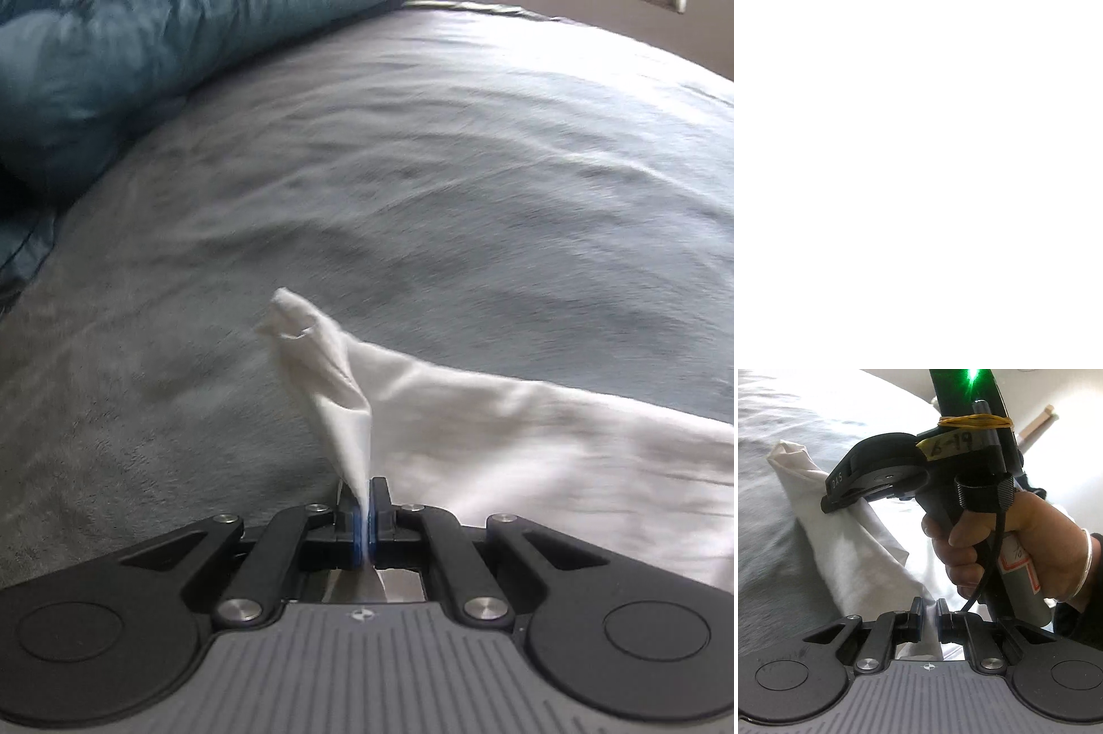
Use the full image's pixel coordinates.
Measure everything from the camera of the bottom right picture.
**Give me the depth of the point at (850, 717).**
1.5 inches

**Estimate how far from the lens the point at (1044, 397) is.**
55.6 inches

**Let me know the depth of the point at (804, 393).**
16.8 inches

